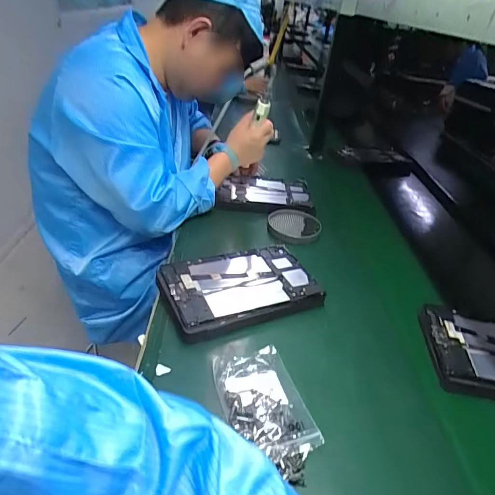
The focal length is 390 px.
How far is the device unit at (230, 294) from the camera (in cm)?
63.9
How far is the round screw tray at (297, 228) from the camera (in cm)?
84.4
